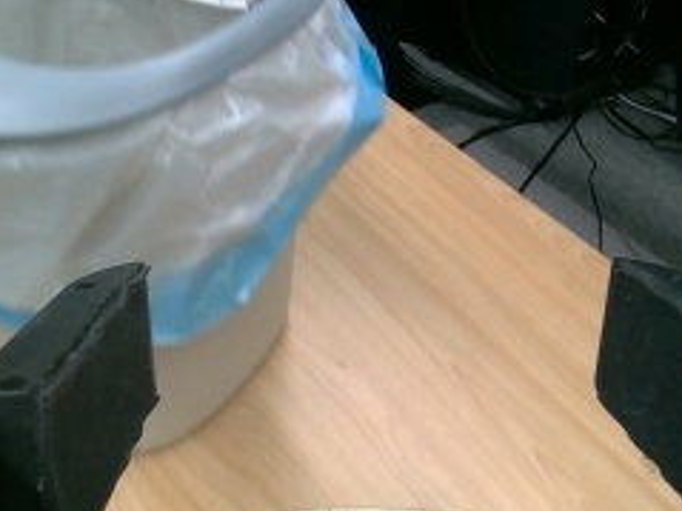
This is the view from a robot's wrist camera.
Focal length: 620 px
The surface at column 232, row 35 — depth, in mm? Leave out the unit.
224

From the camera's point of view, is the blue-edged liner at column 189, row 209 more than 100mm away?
yes

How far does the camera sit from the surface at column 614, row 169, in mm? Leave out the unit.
1700

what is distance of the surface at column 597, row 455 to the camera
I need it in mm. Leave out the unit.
396

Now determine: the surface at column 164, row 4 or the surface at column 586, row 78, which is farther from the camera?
surface at column 586, row 78

